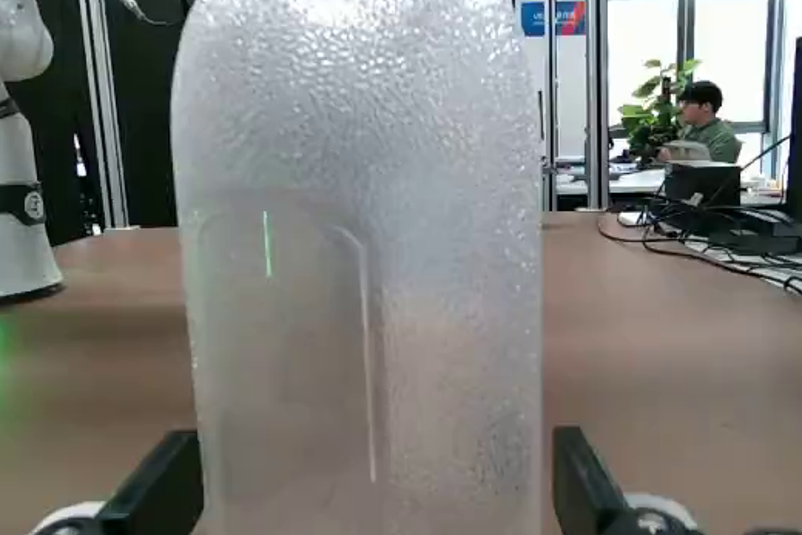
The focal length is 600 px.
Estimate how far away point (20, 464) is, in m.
0.362
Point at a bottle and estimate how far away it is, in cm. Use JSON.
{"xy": [357, 124], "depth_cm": 11.4}
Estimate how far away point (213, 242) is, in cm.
11.9
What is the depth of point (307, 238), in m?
0.116
